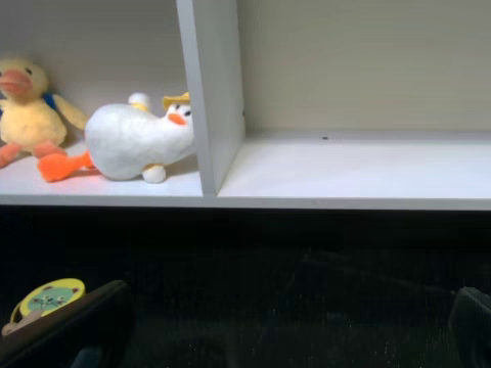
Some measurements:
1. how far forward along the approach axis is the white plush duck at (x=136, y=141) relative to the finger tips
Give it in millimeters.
Approximately 234 millimeters
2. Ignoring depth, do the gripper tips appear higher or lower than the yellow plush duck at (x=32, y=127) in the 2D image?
Lower
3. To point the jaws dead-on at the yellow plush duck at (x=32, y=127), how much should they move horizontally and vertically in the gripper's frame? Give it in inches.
12.3 inches left; 1.9 inches down
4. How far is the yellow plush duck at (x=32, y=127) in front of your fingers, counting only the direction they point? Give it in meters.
Approximately 0.299 meters
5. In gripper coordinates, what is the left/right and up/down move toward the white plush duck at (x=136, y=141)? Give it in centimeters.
15.8 centimeters left; 4.2 centimeters down
